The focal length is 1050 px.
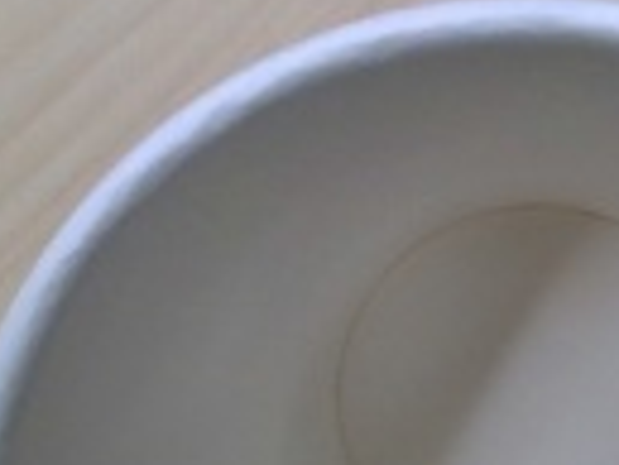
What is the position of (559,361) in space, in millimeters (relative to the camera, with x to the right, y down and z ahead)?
(29, 15, 119)

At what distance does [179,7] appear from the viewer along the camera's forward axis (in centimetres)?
22.5

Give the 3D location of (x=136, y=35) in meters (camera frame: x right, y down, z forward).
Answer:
(-0.035, -0.040, 0.224)

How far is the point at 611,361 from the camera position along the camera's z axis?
4.58 inches

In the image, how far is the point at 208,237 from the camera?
0.079 m

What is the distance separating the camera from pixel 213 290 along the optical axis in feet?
0.278

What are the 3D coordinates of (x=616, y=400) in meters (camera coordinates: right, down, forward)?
(0.035, 0.019, 0.117)

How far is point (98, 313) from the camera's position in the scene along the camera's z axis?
2.93 inches

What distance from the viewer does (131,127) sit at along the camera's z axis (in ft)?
0.714

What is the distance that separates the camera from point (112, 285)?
7.4 centimetres

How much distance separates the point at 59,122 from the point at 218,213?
152 mm

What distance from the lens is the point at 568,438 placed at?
11.9 centimetres

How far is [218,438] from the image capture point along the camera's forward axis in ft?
0.317
